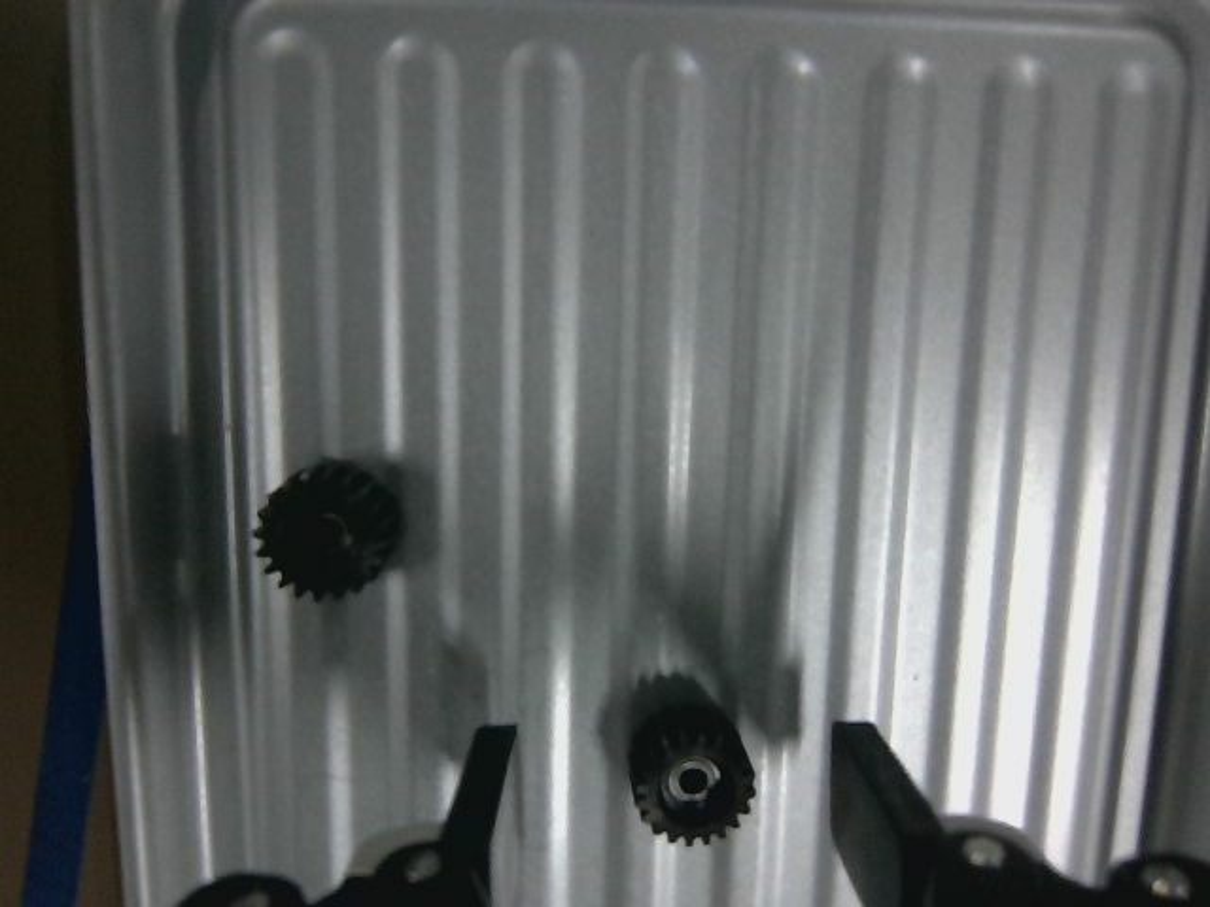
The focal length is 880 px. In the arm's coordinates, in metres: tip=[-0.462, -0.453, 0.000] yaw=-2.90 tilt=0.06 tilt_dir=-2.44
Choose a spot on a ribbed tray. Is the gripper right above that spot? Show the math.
Ribbed tray: pixel (1059, 282)
Where the gripper would land: (673, 769)
Error right in the image ≈ 0.069 m
Error up in the image ≈ 0.087 m
Image right, in the arm's axes = (cos(yaw), sin(yaw)) = (cos(-2.90), sin(-2.90)) = (-0.971, -0.239)
Image up, in the arm's axes = (-sin(yaw), cos(yaw)) = (0.239, -0.971)
Move = error right × image right + error up × image up = 0.069 × (-0.971, -0.239) + 0.087 × (0.239, -0.971) = (-0.046, -0.101) m
New position = tip + move = (-0.462, -0.453) + (-0.046, -0.101) = (-0.508, -0.554) m
Length of the move = √((-0.046)² + (-0.101)²) = 0.111 m
Lined up (within 0.02 m)? 0.111 ≥ 0.02, so no
